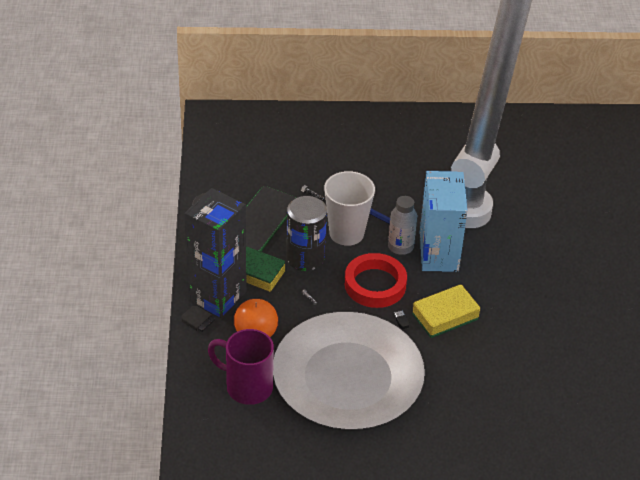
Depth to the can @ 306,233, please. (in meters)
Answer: approx. 2.38 meters
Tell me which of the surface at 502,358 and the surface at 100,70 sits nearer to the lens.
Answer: the surface at 502,358
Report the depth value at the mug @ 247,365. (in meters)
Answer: approx. 2.18 meters
